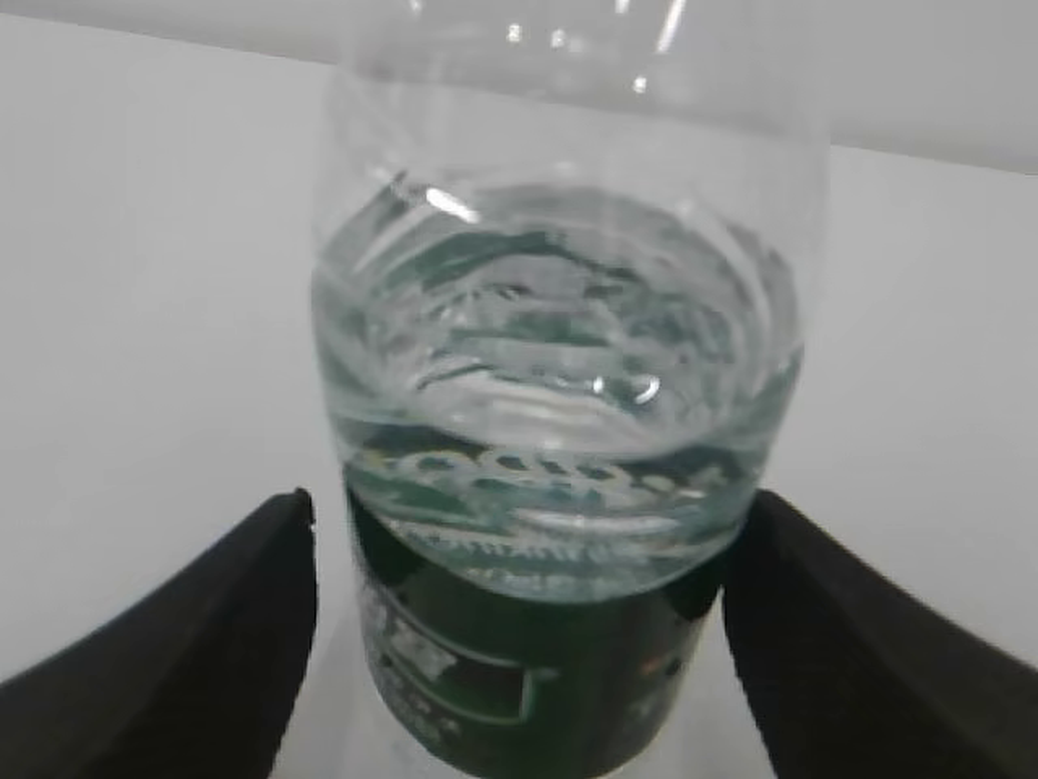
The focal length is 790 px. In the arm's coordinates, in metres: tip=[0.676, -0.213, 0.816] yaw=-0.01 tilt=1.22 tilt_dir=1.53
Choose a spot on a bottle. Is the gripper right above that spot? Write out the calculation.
Bottle: at (571, 198)
Going straight down, the gripper lands at: (489, 693)
Gap right in the image ≈ 0.032 m
Gap up in the image ≈ 0.202 m
Image right, in the arm's axes = (cos(yaw), sin(yaw)) = (cos(-0.01), sin(-0.01)) = (1.000, -0.010)
Image up, in the arm's axes = (-sin(yaw), cos(yaw)) = (0.010, 1.000)
Move = gap right · image right + gap up · image up = 0.032 · (1.000, -0.010) + 0.202 · (0.010, 1.000) = (0.034, 0.202) m
New position = tip + move = (0.676, -0.213) + (0.034, 0.202) = (0.710, -0.011) m
Length of the move = √(0.034² + 0.202²) = 0.205 m
Lined up (within 0.02 m)? 0.205 ≥ 0.02, so no
